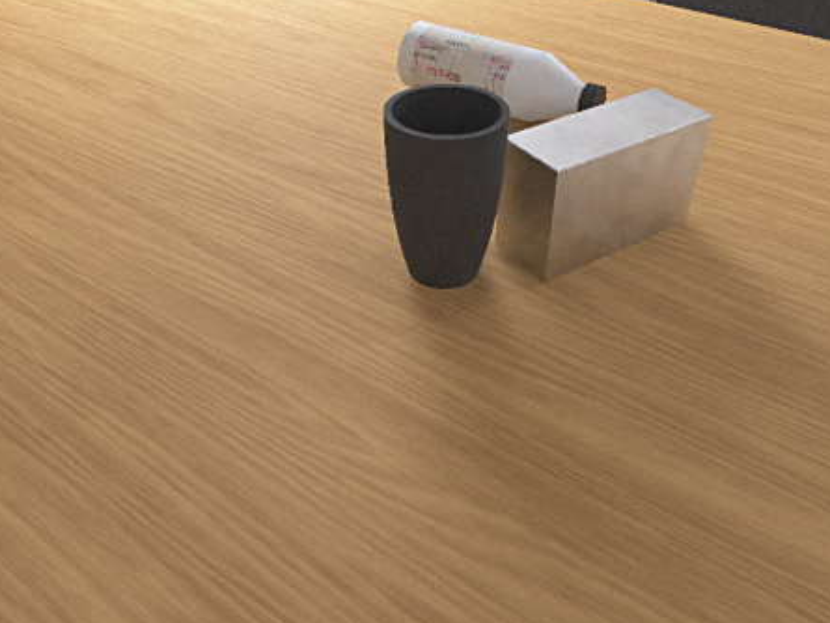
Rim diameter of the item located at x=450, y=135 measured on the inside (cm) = 6.5
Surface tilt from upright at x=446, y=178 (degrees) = 2
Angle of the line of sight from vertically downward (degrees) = 51
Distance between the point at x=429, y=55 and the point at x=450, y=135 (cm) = 22.8
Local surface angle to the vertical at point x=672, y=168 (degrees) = 0
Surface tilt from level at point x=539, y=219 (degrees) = 90
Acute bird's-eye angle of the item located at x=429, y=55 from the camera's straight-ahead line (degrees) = 55
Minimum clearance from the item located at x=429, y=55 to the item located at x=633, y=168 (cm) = 8.1
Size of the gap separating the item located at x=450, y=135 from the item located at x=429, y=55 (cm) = 17.8
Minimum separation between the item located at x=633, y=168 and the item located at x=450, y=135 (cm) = 0.8
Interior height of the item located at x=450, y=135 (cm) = 11.2
